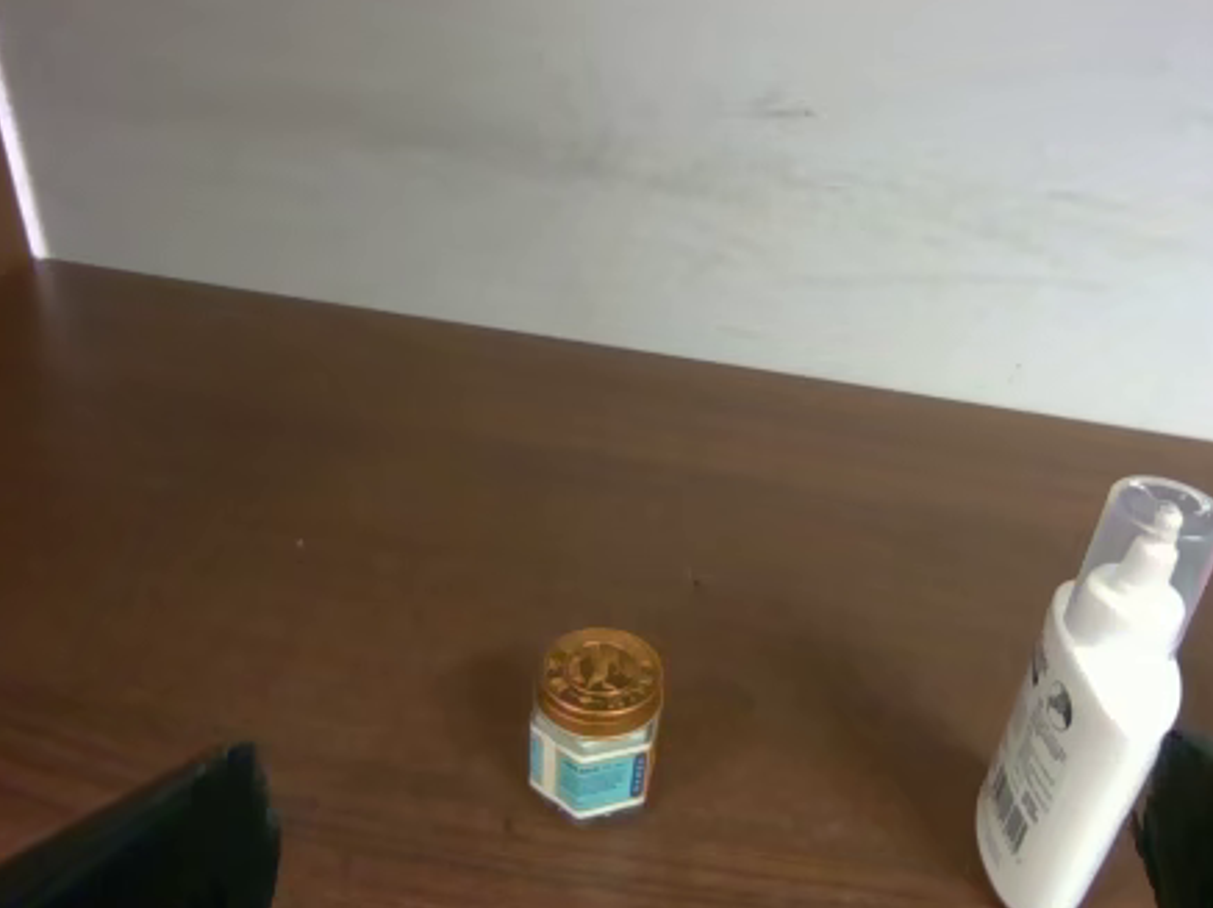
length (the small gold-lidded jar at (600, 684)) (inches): 2.4
